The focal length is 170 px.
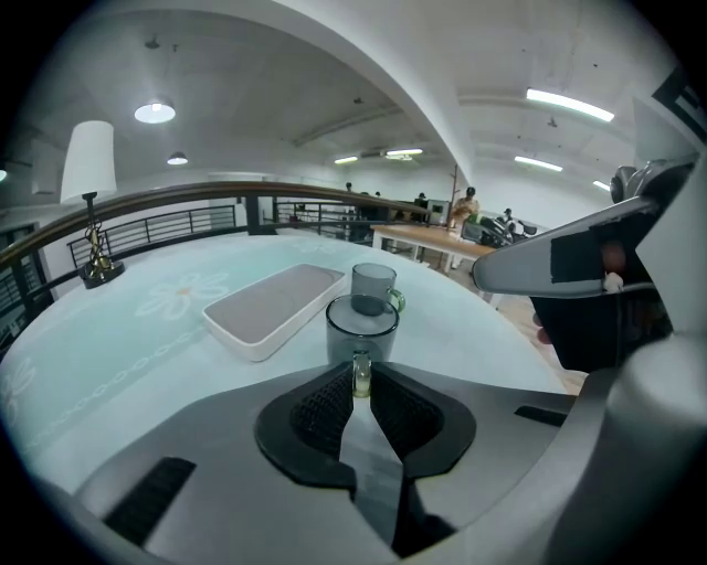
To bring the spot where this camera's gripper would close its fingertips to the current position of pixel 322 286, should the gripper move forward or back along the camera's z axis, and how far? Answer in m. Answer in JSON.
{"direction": "forward", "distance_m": 0.107}

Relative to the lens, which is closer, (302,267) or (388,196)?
(302,267)

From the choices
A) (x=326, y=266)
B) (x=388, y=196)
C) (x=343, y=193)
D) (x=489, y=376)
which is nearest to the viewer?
(x=489, y=376)

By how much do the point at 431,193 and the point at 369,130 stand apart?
2631 millimetres

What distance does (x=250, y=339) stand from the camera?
118 mm

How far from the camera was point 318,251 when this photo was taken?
0.447m

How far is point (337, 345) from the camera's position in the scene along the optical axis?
11.5cm

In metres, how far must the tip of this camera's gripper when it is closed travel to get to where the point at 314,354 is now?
0.050

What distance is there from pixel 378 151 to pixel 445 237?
5.146 meters

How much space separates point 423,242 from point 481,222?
58.1 centimetres

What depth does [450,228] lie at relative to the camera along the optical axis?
2.456m

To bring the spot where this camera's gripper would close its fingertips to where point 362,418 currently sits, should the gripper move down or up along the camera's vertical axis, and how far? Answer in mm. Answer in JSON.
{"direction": "down", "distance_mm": 30}

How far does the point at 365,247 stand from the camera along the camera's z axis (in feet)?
1.728

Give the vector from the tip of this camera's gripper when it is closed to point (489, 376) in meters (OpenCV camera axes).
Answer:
(0.111, 0.033, 0.007)

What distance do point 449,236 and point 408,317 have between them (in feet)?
3.868

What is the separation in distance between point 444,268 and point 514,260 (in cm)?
302.6

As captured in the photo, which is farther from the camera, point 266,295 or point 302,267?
point 302,267

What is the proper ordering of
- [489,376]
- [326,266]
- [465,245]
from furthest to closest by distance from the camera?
1. [465,245]
2. [326,266]
3. [489,376]

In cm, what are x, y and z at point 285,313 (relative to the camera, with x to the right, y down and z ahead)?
(-7.2, 3.2, 15.5)

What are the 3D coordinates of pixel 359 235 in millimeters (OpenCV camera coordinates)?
(24, -1042, 3688)

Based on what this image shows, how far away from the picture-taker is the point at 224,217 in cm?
407.9

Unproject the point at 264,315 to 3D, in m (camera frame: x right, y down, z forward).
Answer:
(-0.091, 0.032, 0.148)

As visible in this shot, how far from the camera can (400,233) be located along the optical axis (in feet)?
3.587

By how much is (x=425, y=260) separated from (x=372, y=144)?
4.345 meters

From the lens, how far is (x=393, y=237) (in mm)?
1142

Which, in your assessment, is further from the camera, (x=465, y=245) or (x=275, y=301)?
(x=465, y=245)

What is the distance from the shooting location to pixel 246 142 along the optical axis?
11.293 ft
